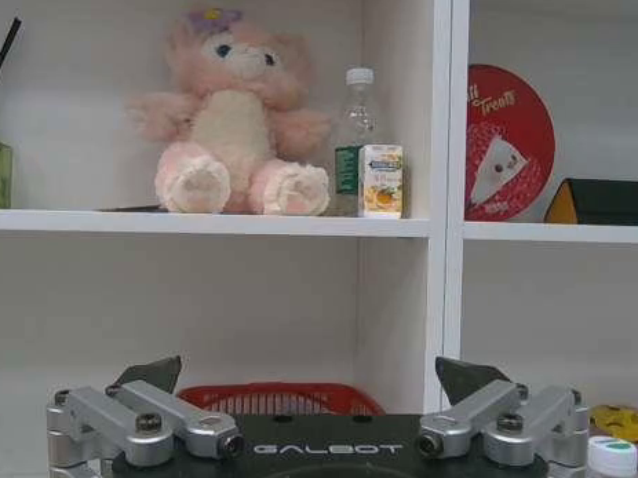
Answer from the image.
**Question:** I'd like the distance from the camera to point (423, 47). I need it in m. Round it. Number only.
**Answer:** 0.57

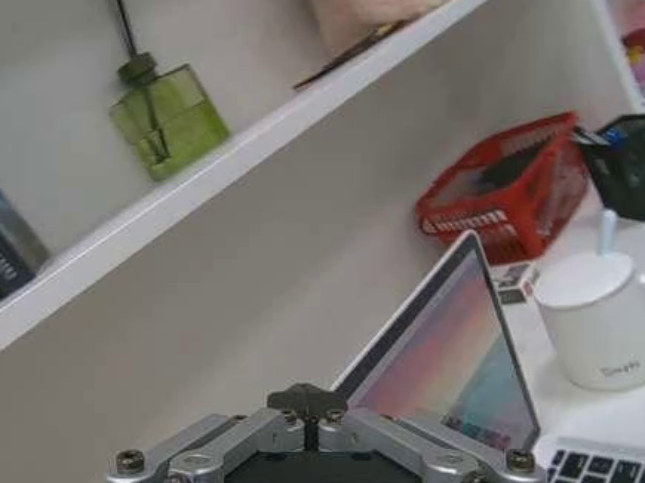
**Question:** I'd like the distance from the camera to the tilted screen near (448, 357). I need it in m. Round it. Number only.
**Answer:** 0.40

